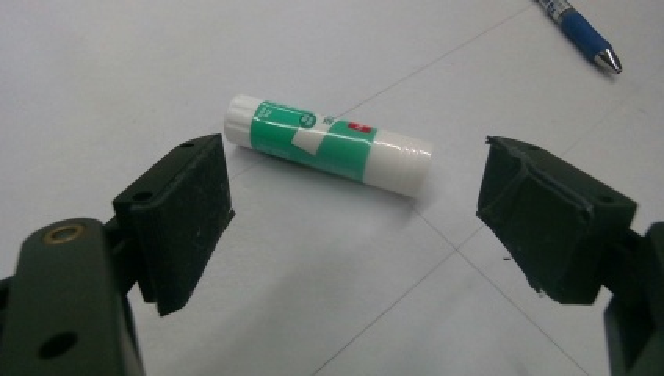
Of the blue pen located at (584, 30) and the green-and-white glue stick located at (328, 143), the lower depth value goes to the green-and-white glue stick.
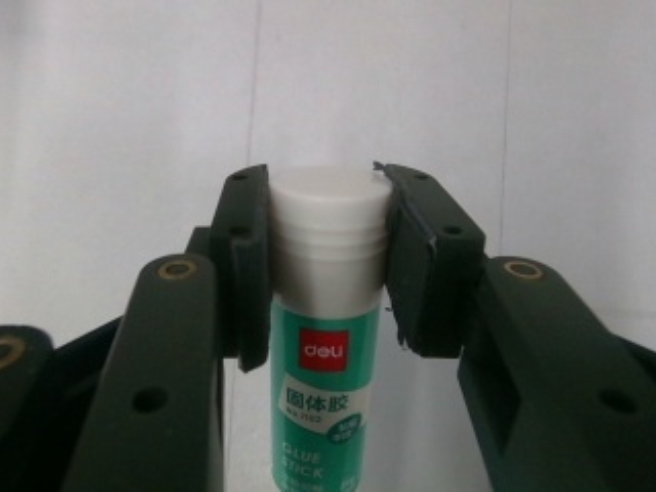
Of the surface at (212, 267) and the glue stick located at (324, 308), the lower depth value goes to the surface at (212, 267).
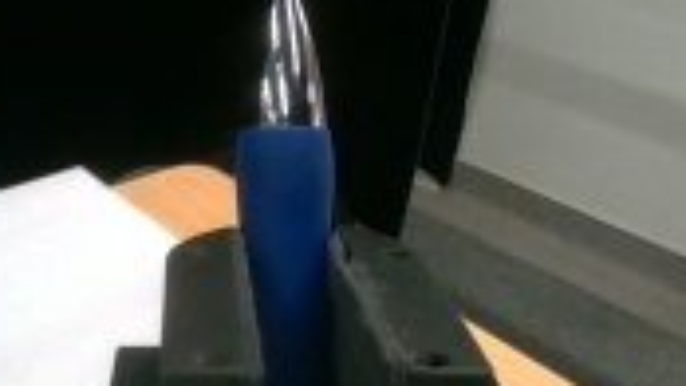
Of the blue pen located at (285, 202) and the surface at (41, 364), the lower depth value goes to the blue pen located at (285, 202).
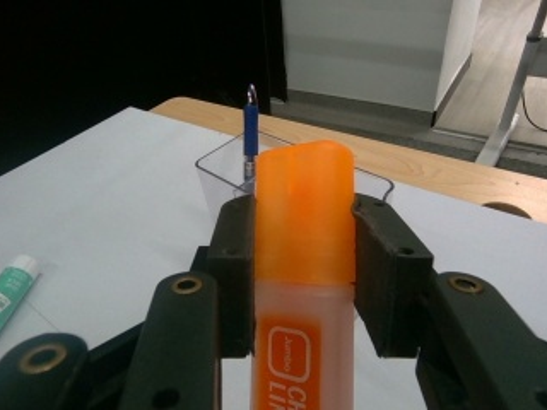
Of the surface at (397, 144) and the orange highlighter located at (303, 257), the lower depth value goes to the orange highlighter located at (303, 257).
